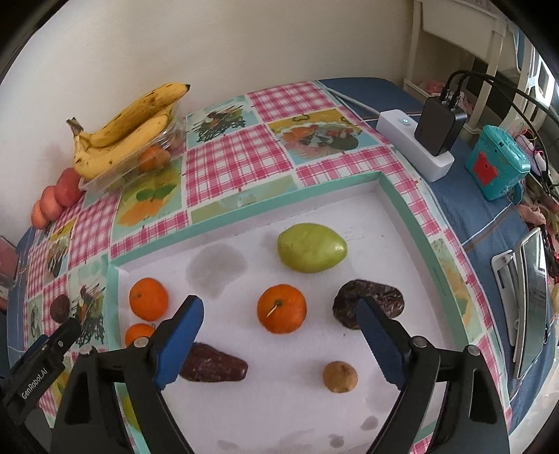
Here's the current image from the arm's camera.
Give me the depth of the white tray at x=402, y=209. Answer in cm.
~15.5 cm

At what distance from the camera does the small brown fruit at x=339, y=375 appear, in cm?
~11.3 cm

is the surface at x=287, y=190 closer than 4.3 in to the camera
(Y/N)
N

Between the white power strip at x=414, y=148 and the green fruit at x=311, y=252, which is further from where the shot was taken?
the white power strip

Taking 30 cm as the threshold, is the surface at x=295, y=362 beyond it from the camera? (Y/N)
N

